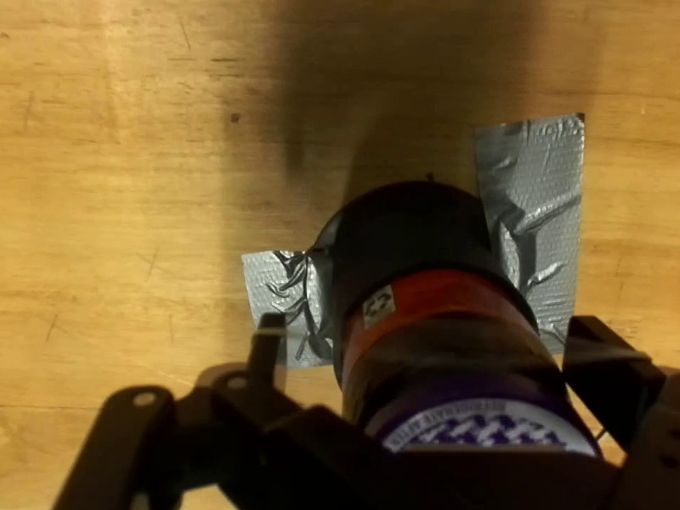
Question: Of pixel x=142, y=166 and the jar seen at x=446, y=346, which has the smaller depth?
[A] the jar seen at x=446, y=346
[B] pixel x=142, y=166
Answer: [A]

Question: what depth is pixel x=36, y=49 at
[A] 21.8 cm
[B] 51.6 cm
[C] 33.6 cm
[D] 79.4 cm
Answer: [A]

Question: the depth at pixel x=38, y=112?
[A] 45.3 cm
[B] 22.8 cm
Answer: [B]

Question: Of pixel x=103, y=213 and pixel x=185, y=428, which has the smaller depth?
[A] pixel x=103, y=213
[B] pixel x=185, y=428
Answer: [B]

Question: depth from camera for pixel x=605, y=129
[A] 12.8 cm
[B] 43.8 cm
[C] 23.6 cm
Answer: [C]

Question: So how far is the jar seen at x=446, y=346 from pixel x=185, y=428?
[A] 7.9 cm
[B] 4.8 cm
[C] 21.6 cm
[D] 13.1 cm
Answer: [A]

Question: Estimate the distance between the camera and pixel x=634, y=73.
[A] 10.9 cm
[B] 15.7 cm
[C] 32.8 cm
[D] 22.7 cm
Answer: [D]

Question: Measure how far pixel x=634, y=73 and pixel x=103, y=213 are from each other.
[A] 24.7 cm
[B] 15.9 cm
Answer: [A]

